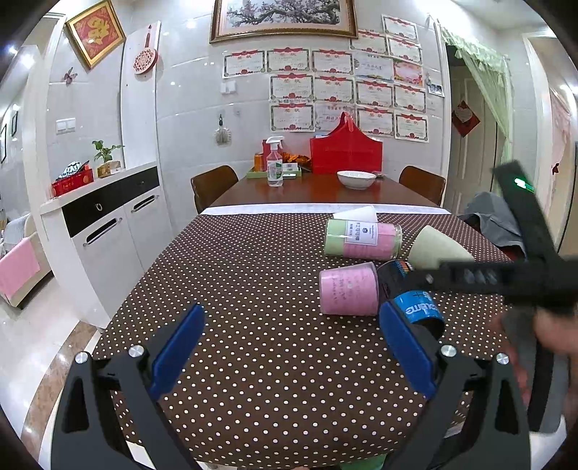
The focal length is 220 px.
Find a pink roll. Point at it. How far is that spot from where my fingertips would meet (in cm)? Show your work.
Where the fingertips would meet: at (290, 299), depth ≈ 13.1 cm
Pink roll: at (348, 291), depth ≈ 24.1 cm
Ahead = object depth − fingertip depth = 24.1 − 13.1 = 11.0 cm
Right of the fingertips ≈ 6.5 cm
Down from the fingertips ≈ 2.1 cm
Total distance = √(ahead² + right² + down²) = √(11.0² + 6.5² + 2.1²) = 12.9 cm
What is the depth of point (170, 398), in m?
0.159
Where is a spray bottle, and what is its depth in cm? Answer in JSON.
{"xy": [274, 160], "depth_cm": 89.4}
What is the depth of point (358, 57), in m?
1.025
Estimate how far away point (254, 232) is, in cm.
50.5
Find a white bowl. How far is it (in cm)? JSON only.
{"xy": [354, 180], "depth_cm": 84.5}
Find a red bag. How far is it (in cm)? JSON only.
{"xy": [346, 149], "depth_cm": 114.1}
